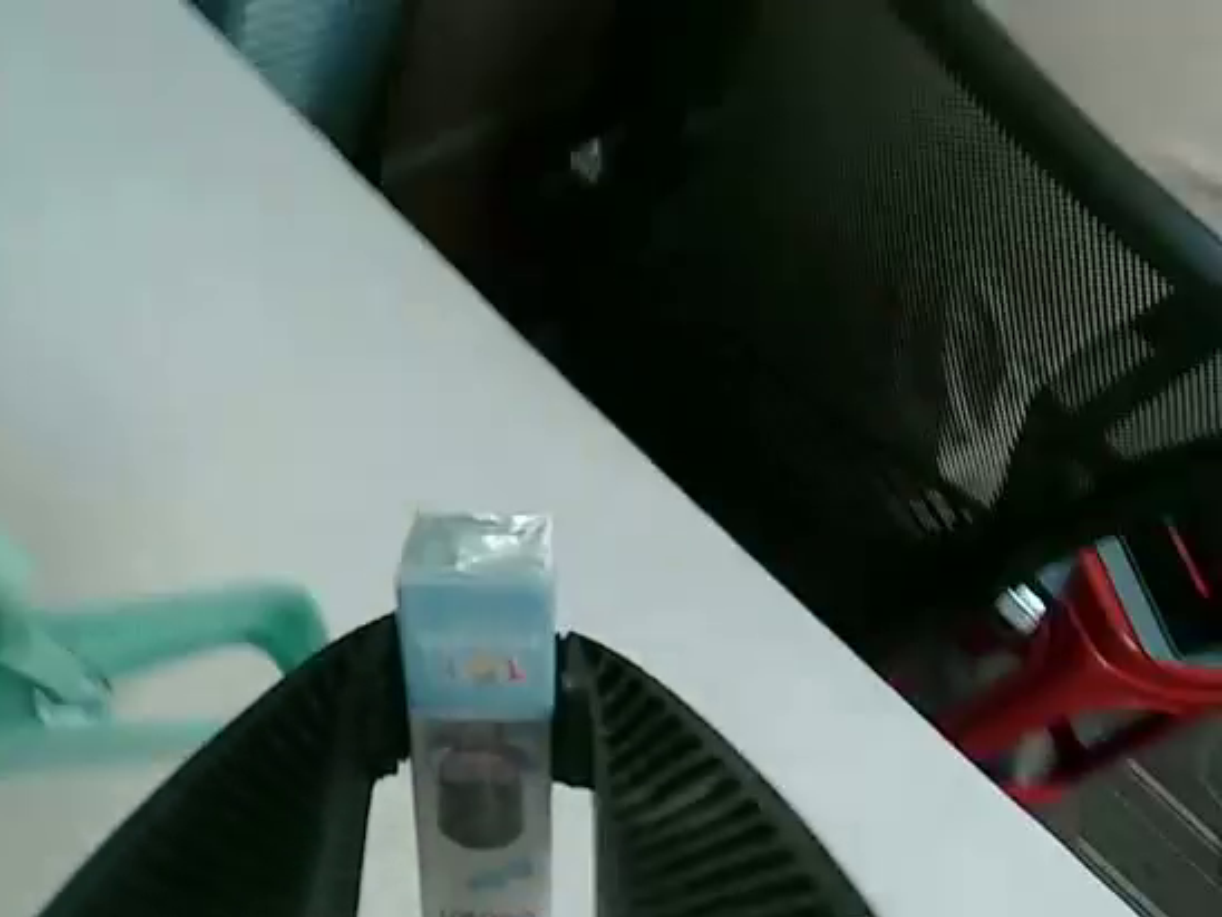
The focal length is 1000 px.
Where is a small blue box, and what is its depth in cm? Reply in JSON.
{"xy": [480, 782], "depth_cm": 14.1}
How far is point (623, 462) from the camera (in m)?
0.539
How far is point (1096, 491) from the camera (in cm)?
68.4
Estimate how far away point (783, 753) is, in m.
0.480
